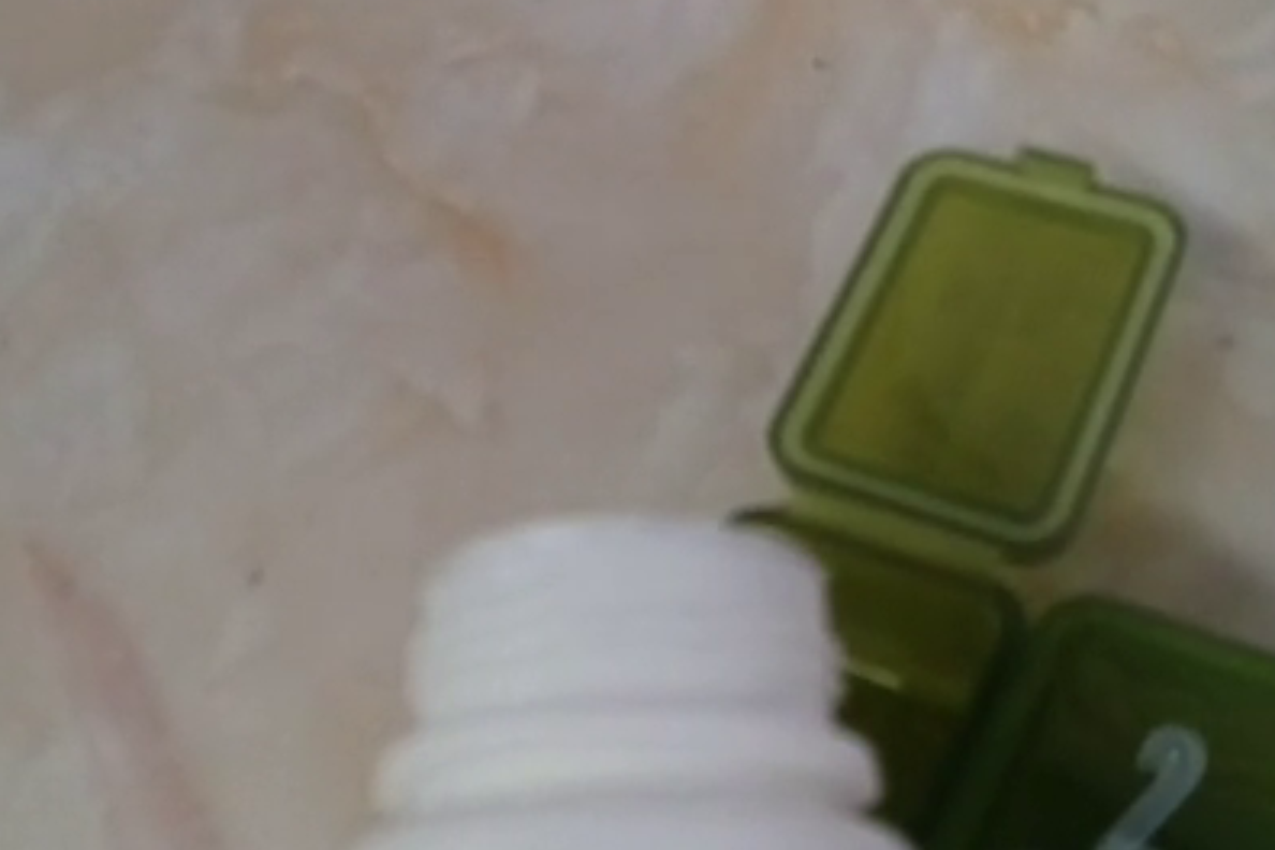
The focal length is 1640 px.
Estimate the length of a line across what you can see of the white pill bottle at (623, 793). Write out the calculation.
Physical size: about 2.7 cm
Endpoints: (378, 793), (874, 793)
Size in pixels = 874 - 378 = 496 px
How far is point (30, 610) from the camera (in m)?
0.18
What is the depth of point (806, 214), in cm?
18.7
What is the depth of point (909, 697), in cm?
12.9
